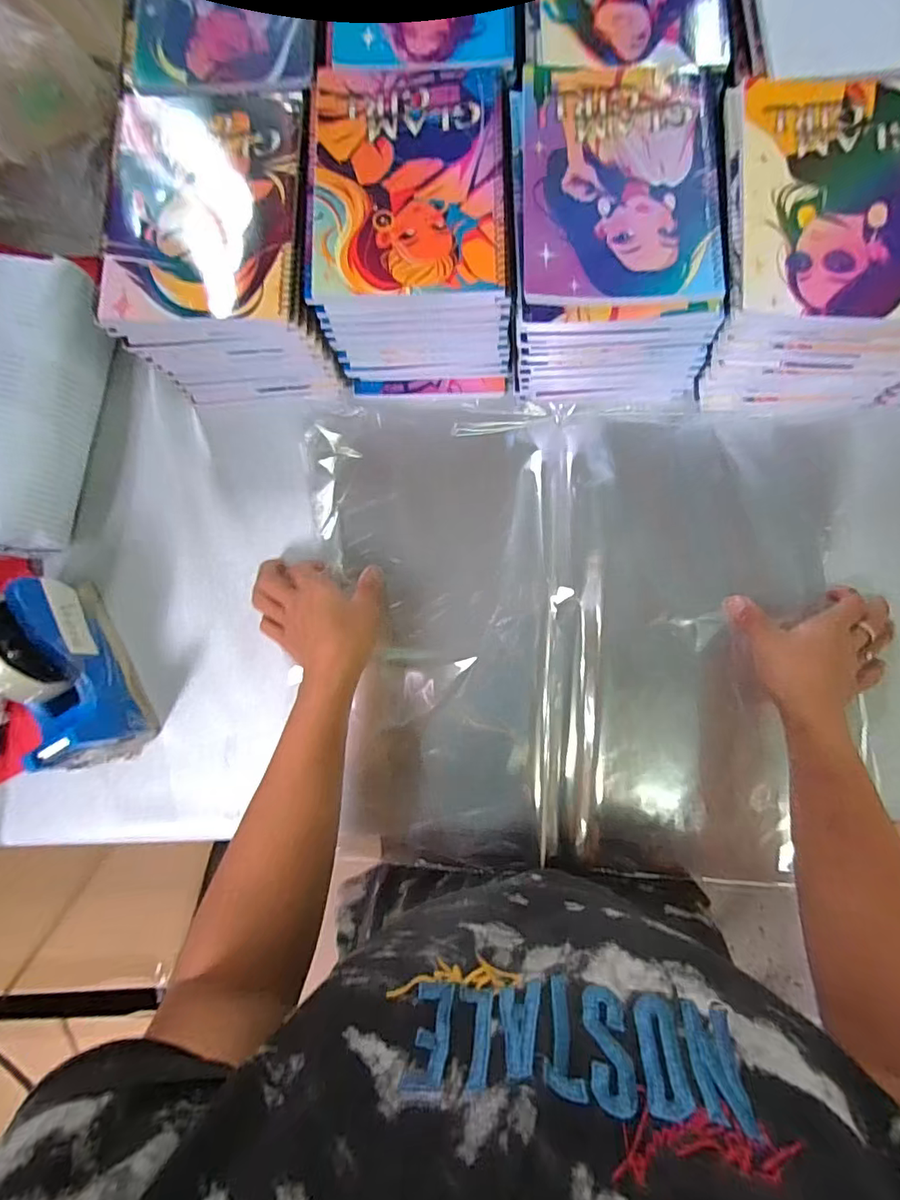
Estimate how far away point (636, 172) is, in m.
0.384
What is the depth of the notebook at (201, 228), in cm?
40.7
